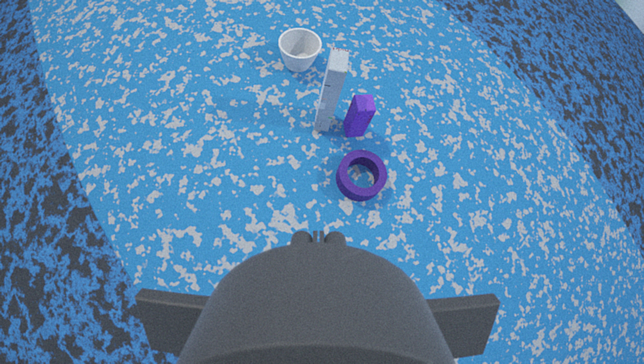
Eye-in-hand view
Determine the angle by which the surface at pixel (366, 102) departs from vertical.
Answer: 90 degrees
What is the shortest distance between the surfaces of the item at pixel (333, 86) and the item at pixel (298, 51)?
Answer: 4.6 centimetres
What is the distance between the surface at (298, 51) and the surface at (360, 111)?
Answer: 13.6 centimetres
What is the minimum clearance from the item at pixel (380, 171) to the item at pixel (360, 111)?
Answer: 2.3 centimetres
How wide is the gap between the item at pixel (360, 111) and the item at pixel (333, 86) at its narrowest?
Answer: 1.5 centimetres
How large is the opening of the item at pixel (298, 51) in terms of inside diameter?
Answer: 4.4 centimetres
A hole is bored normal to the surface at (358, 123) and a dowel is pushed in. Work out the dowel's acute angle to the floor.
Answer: 0 degrees
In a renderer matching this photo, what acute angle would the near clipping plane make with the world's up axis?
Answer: 69 degrees
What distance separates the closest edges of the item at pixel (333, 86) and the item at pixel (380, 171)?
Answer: 3.6 centimetres
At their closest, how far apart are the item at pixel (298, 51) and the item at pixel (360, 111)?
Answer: 7.2 centimetres
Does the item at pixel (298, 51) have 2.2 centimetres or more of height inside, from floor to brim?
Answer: Yes
